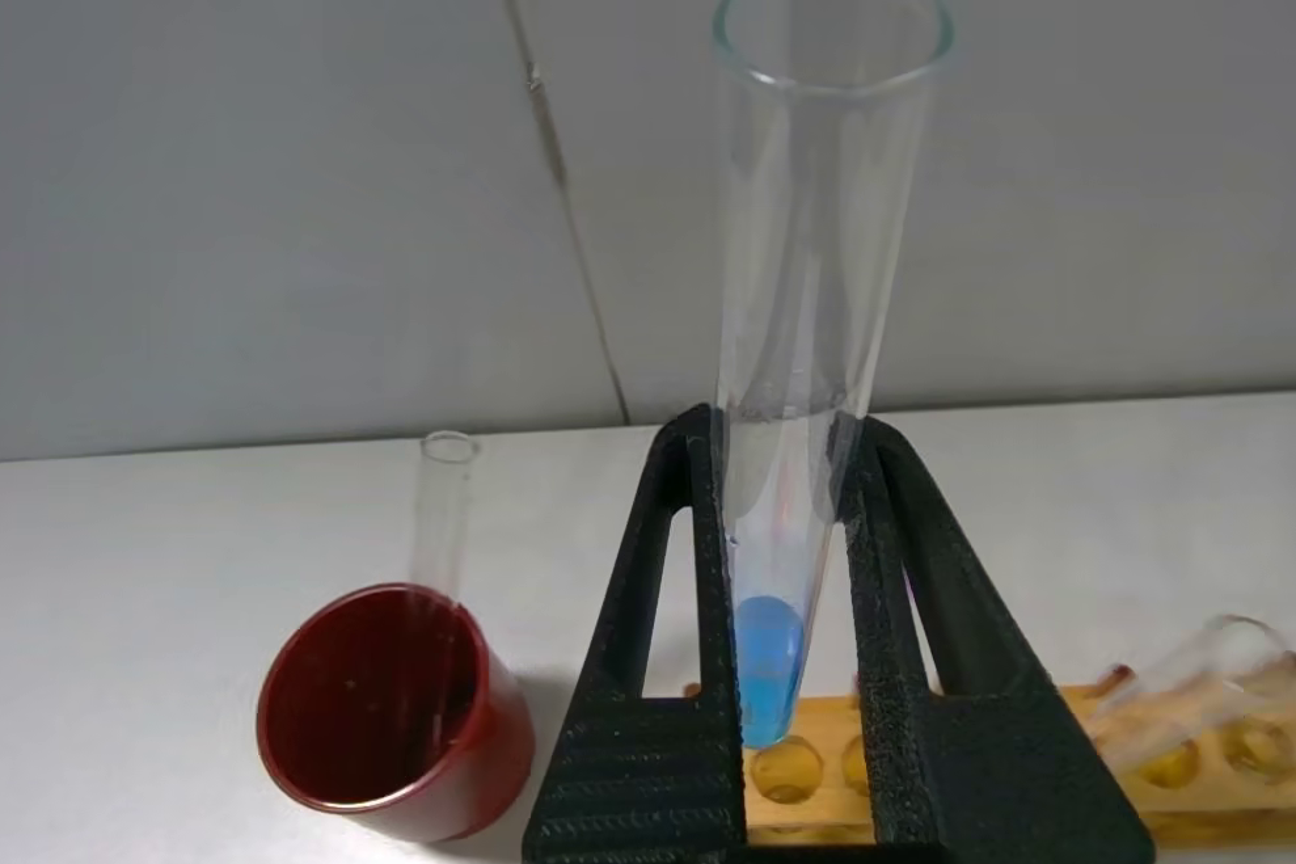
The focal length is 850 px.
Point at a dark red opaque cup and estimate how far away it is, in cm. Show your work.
Location: (384, 666)
Edges: (273, 664), (530, 754)
Size in pixels = √((530 - 273)² + (754 - 664)²) = 272 px
Physical size ≈ 10.5 cm
Distance = focal length · physical size / size in pixels = 850 · 10.5 / 272 = 32.8 cm
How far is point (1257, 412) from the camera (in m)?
0.437
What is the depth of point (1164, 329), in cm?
41.1
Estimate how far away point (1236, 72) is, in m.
0.293
